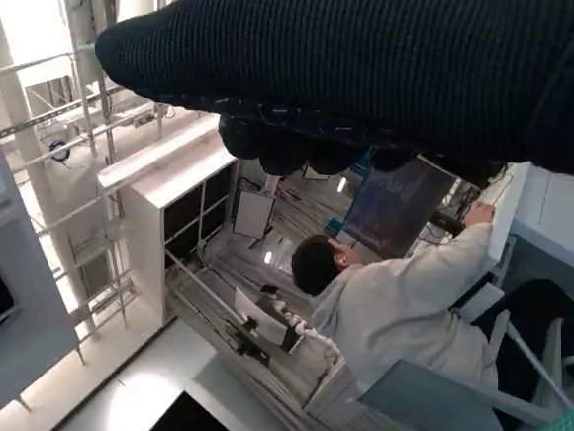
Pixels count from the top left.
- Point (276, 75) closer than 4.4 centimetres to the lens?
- No
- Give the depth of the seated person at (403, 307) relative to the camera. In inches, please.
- About 41.3 inches
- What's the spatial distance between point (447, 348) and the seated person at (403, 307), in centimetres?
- About 15.5 centimetres
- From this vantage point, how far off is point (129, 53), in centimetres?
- About 8.4 centimetres
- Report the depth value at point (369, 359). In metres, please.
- About 1.082 metres
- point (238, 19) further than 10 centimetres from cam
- No
